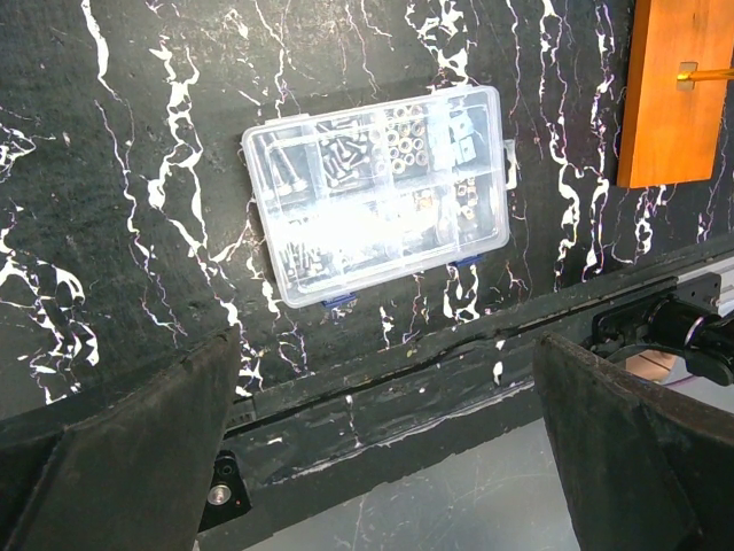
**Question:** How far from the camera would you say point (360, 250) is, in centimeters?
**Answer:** The camera is 38.9 cm from point (360, 250).

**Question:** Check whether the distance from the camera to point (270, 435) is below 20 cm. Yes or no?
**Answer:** No

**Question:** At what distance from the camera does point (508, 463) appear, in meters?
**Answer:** Around 0.574 m.

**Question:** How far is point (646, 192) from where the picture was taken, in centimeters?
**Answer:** Looks like 52.7 cm.

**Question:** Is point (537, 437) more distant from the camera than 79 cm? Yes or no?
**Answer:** No

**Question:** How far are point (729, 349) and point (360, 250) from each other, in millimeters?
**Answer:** ~381 mm

